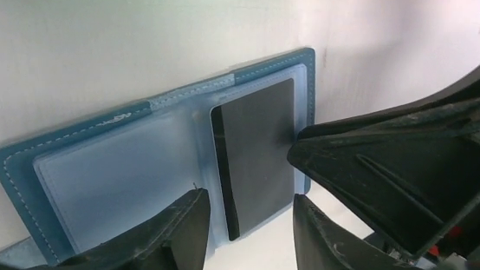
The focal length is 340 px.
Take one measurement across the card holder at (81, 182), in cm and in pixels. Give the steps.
Actual size ≈ 13.5 cm
Edges: (26, 226), (294, 138)
Size in the image = √((294 − 26)² + (226 − 138)²) = 282 px
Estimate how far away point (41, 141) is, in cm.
11.9
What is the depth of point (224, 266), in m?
0.221
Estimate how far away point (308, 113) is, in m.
0.203
